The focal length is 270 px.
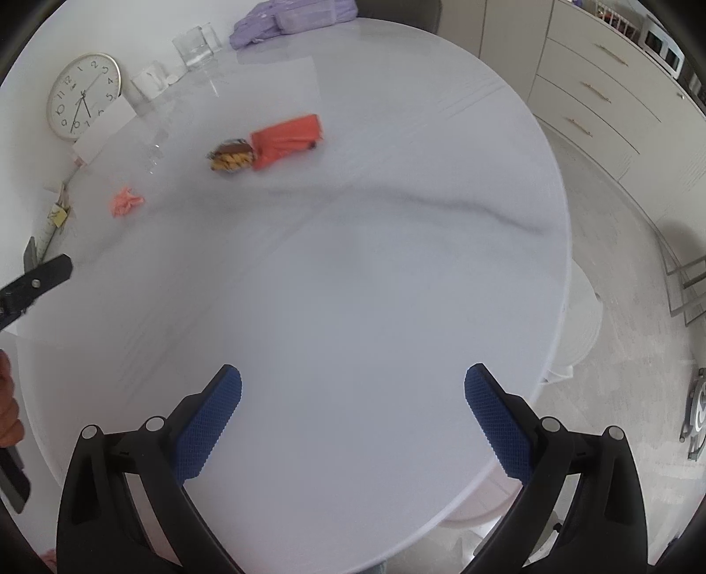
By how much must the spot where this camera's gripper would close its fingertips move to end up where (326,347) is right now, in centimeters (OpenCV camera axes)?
(-1.9, 0.3, 5.8)

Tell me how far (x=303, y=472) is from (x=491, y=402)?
14.4 cm

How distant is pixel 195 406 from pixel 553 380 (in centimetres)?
67.8

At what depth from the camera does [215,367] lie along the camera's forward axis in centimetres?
19.1

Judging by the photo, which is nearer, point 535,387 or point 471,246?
point 535,387

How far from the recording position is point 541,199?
8.09 inches

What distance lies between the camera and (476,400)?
0.09 m

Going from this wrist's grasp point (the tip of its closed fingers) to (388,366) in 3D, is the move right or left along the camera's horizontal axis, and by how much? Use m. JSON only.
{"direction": "right", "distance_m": 0.023}

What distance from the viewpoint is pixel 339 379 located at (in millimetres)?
179

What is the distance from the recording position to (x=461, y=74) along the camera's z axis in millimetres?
288

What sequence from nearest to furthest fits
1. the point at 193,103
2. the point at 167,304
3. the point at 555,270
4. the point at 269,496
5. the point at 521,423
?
1. the point at 521,423
2. the point at 269,496
3. the point at 555,270
4. the point at 167,304
5. the point at 193,103

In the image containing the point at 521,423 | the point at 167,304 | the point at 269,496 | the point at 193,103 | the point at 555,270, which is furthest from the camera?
the point at 193,103

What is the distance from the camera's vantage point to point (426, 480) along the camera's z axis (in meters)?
0.15

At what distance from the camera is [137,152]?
333 millimetres

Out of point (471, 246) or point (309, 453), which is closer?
point (309, 453)

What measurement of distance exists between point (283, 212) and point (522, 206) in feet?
0.71

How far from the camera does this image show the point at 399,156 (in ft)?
0.78

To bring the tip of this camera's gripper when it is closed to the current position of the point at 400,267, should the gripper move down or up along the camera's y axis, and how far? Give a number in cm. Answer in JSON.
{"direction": "up", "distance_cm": 5.4}

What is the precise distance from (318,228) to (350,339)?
0.09m

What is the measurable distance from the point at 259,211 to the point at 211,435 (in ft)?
0.67

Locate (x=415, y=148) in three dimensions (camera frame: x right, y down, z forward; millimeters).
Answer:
(63, -141, 238)

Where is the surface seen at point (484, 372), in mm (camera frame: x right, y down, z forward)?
(52, 32, 95)

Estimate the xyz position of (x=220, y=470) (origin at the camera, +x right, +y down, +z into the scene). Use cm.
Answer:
(-10.4, 14.3, 16.3)

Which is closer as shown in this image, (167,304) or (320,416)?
(320,416)

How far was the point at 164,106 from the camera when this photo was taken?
390 millimetres

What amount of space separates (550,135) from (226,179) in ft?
6.22

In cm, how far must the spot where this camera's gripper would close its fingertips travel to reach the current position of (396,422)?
6.8
